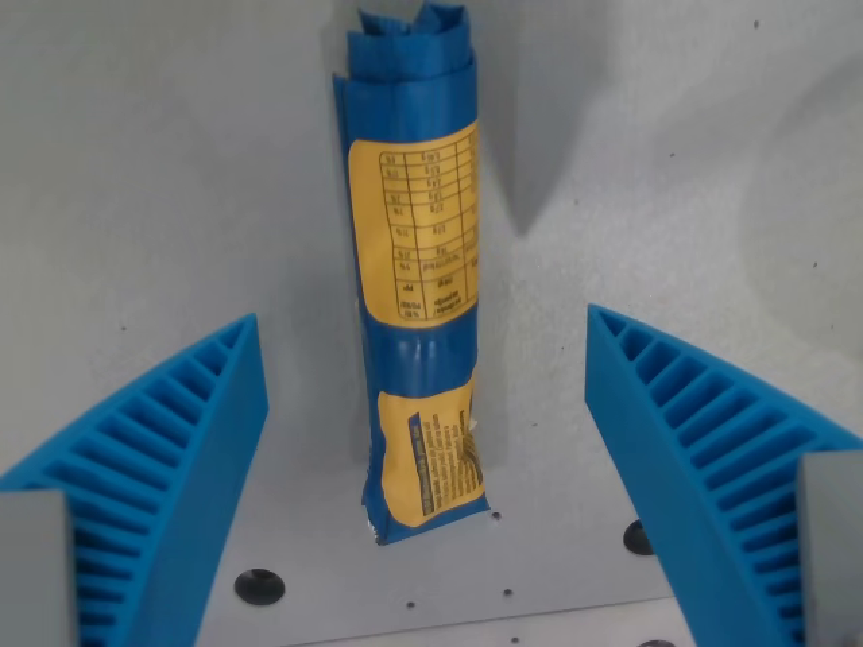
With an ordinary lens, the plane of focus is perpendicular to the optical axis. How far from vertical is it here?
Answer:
~62°
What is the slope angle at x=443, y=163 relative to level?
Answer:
~18°
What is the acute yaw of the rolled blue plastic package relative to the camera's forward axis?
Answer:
~1°
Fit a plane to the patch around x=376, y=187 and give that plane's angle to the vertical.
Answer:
~60°
